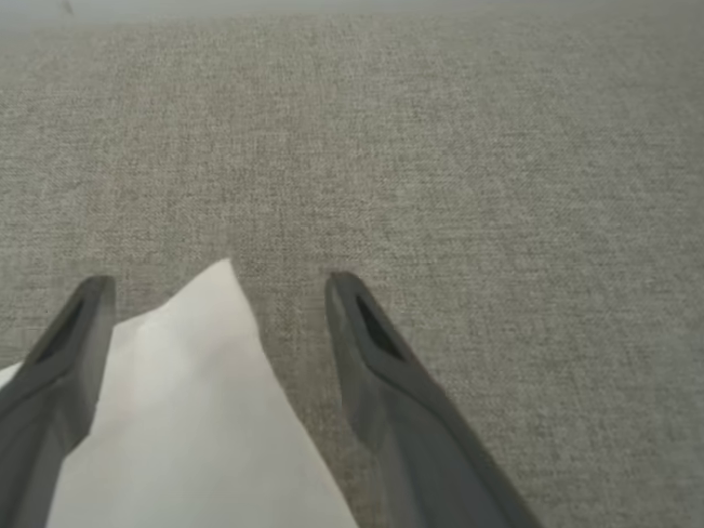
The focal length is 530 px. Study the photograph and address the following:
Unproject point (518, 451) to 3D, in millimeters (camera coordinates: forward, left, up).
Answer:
(143, -39, -45)

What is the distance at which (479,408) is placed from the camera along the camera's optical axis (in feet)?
0.479

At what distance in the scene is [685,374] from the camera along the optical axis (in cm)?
16.9

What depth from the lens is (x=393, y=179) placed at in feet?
0.540

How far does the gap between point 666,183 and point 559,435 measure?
11.0 cm

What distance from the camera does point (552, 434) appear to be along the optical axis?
0.148 meters

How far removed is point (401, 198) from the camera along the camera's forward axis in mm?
163

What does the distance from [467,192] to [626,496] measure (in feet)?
0.291

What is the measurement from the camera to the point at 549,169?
7.63 inches

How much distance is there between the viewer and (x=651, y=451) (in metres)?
0.153

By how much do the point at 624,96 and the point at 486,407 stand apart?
0.127 m

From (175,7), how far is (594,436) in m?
0.276

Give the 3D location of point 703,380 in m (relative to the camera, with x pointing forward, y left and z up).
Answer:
(0.170, -0.096, -0.032)

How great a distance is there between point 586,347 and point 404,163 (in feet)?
0.236

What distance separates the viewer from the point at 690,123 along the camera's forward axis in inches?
8.18

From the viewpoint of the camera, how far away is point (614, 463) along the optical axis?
5.85 inches

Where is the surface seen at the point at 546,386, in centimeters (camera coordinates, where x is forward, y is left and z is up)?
(15.5, -5.0, -3.2)
